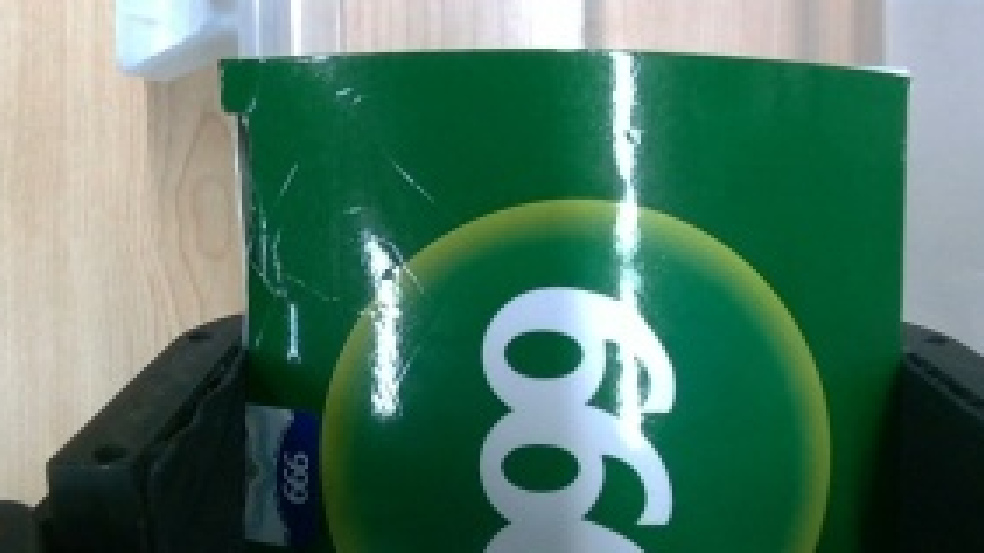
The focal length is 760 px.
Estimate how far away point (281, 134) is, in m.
0.079
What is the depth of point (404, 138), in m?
0.076
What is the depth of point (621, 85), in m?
0.073
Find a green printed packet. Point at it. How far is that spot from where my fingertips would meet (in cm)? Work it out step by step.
Where the fingertips would meet: at (545, 351), depth ≈ 11.2 cm
Green printed packet: at (576, 236), depth ≈ 7.5 cm
Ahead = object depth − fingertip depth = 7.5 − 11.2 = -3.7 cm
Right of the fingertips ≈ 0.0 cm
Down from the fingertips ≈ -1.4 cm
Total distance = √(ahead² + right² + down²) = √((-3.7)² + 0.0² + (-1.4)²) = 4.0 cm
